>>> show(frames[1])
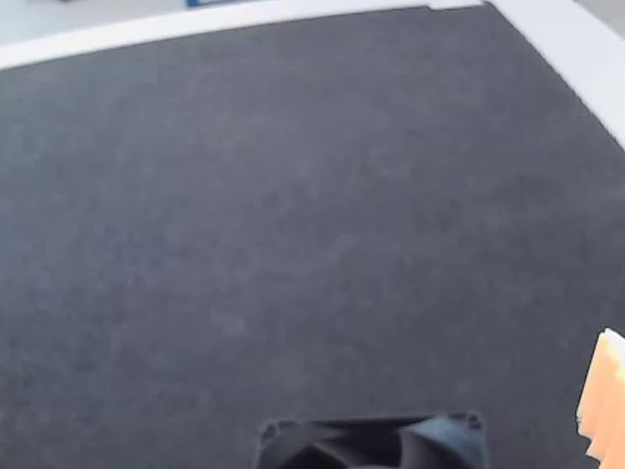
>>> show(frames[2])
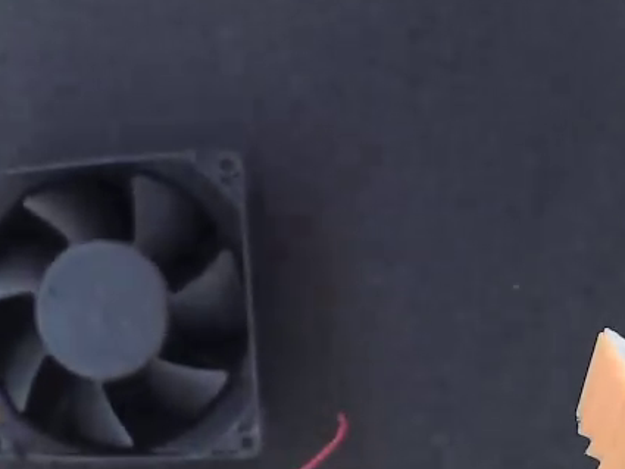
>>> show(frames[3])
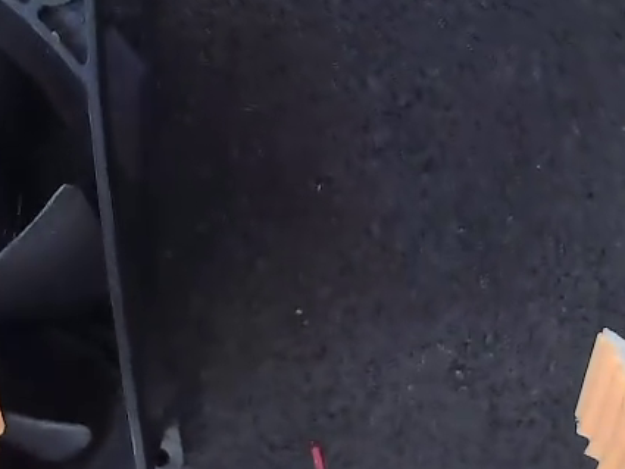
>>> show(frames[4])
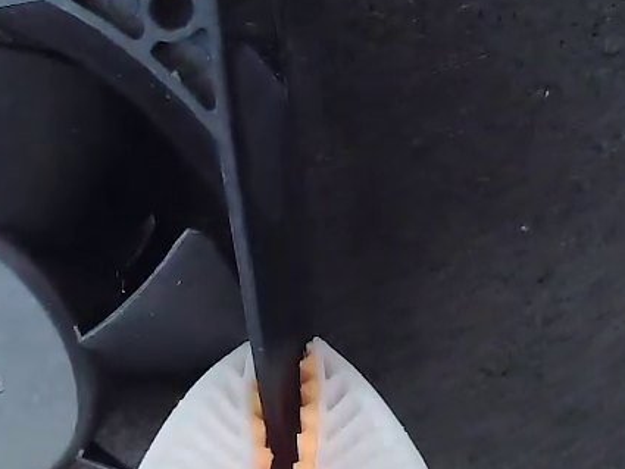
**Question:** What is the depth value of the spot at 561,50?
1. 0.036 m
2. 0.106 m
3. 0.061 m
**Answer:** 2

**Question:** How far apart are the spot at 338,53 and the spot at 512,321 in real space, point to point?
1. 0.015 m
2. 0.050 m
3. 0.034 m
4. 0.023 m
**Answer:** 2

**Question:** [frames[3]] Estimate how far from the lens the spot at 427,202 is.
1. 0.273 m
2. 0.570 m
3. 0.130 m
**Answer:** 3

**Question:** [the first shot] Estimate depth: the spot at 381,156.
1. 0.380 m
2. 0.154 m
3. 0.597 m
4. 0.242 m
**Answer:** 3

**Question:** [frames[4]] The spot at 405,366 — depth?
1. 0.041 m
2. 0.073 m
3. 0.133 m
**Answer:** 3

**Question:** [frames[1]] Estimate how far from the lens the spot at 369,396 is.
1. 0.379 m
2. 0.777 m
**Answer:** 1

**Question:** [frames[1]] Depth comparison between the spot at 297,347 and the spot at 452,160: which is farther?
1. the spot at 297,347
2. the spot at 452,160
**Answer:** 2

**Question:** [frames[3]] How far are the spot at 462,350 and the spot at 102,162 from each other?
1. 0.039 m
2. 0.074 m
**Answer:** 2

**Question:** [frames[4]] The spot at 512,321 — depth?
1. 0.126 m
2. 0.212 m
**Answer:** 1

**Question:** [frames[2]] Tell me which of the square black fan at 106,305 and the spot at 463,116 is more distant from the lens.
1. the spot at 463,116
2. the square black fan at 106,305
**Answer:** 1

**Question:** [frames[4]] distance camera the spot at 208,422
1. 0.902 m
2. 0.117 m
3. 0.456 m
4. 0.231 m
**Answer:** 2

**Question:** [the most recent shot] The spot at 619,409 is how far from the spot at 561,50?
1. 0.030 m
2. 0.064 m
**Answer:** 2

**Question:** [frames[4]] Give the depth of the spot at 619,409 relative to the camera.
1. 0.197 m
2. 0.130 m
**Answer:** 2

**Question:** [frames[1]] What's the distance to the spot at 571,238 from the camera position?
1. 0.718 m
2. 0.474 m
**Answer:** 2

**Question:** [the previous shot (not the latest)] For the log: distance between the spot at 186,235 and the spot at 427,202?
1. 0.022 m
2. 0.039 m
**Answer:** 2

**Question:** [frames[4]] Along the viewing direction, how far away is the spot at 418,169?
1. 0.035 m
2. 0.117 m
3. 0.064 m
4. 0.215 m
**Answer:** 2

